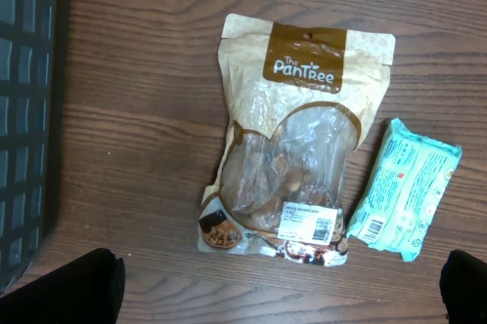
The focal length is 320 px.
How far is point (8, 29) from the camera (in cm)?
20.1
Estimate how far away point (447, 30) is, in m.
0.308
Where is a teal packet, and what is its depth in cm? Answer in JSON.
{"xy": [418, 160], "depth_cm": 29.2}
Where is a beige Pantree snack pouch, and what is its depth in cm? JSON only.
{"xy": [306, 75], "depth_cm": 28.0}
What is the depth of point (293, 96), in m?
0.278
